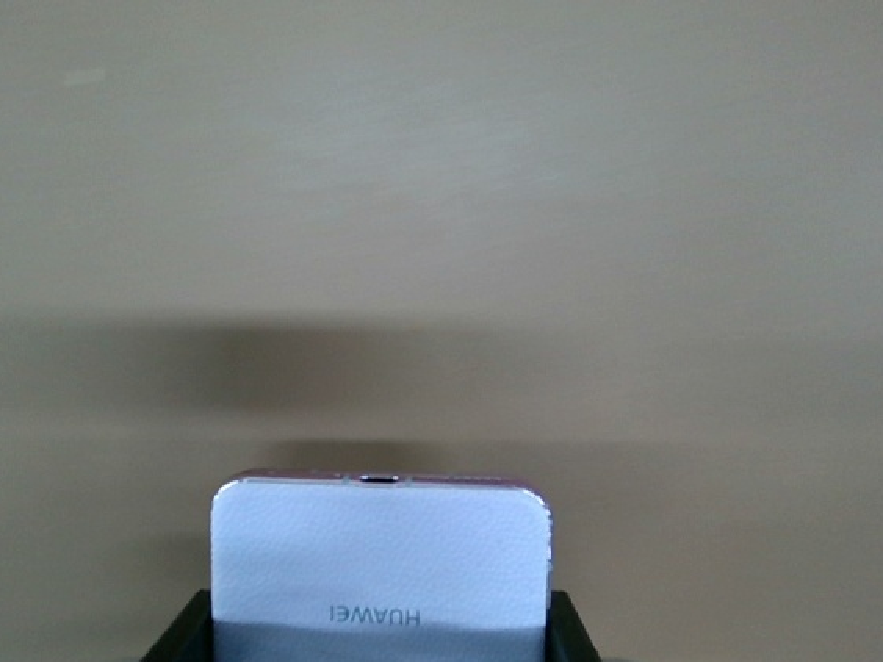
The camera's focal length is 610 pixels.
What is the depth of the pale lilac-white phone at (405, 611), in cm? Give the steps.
Physical size ≈ 6.9 cm
Edges: (213, 611), (545, 611)
Size in pixels = 545 − 213 = 332 px
Depth = focal length × physical size / size in pixels = 610 × 6.9 / 332 = 12.7 cm
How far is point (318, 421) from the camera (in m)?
0.202
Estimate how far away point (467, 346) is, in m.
0.203
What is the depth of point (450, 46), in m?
0.183
